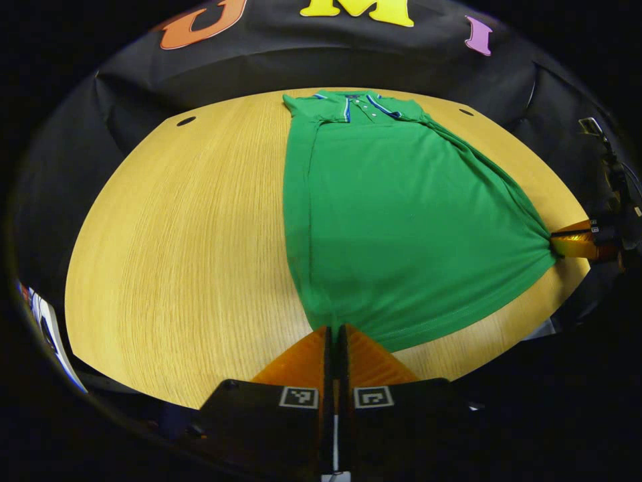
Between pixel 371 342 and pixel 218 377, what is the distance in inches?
4.34

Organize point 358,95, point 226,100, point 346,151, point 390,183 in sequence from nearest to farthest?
point 390,183, point 346,151, point 358,95, point 226,100

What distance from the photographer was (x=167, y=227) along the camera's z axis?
181 mm

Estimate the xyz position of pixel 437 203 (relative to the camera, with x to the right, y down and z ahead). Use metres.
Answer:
(0.115, -0.043, 0.189)

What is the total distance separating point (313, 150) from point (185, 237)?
18.4 cm

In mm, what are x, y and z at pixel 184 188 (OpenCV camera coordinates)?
(-165, -71, 213)

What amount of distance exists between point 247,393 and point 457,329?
0.480 feet

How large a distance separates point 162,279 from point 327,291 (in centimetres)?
14.6

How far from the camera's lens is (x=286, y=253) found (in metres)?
0.164

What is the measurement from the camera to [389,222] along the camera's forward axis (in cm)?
17.7

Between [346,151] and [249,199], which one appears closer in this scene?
[249,199]

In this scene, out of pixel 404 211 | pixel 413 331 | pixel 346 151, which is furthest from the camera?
pixel 346 151

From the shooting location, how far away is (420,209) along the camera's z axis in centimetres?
18.5

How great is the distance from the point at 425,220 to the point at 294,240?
0.118m

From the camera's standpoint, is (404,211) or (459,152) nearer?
(404,211)

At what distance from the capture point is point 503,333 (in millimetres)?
114

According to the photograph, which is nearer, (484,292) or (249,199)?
(484,292)

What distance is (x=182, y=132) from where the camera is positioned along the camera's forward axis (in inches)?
13.10

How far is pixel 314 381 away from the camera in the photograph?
0.250ft

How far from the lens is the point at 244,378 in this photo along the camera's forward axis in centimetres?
10.9

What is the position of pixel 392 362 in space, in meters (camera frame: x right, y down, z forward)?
(0.034, 0.069, 0.087)

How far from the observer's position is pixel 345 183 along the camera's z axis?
0.206 metres

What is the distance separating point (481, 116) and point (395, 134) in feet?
1.758
